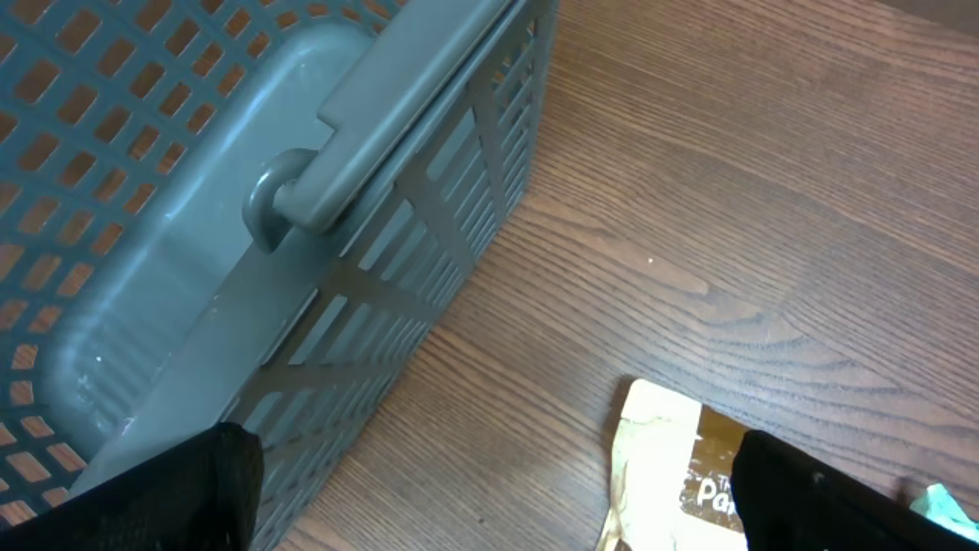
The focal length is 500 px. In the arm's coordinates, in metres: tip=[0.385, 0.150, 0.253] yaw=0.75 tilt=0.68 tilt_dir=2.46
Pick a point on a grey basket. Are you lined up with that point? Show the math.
Grey basket: pixel (247, 285)
Where the gripper would land if it went straight down: (530, 405)
Error right in the picture ≈ -0.058 m
Error up in the picture ≈ 0.035 m
Picture right, in the arm's axes = (cos(yaw), sin(yaw)) = (cos(0.75), sin(0.75)) = (0.732, 0.682)
Picture up, in the arm's axes = (-sin(yaw), cos(yaw)) = (-0.682, 0.732)
Move = error right · picture right + error up · picture up = -0.058 · (0.732, 0.682) + 0.035 · (-0.682, 0.732) = (-0.066, -0.014) m
Target = tip + move = (0.385, 0.150) + (-0.066, -0.014) = (0.319, 0.136) m
Distance to move = √((-0.066)² + (-0.014)²) = 0.067 m
Lined up (within 0.02 m)? 0.067 ≥ 0.02, so no
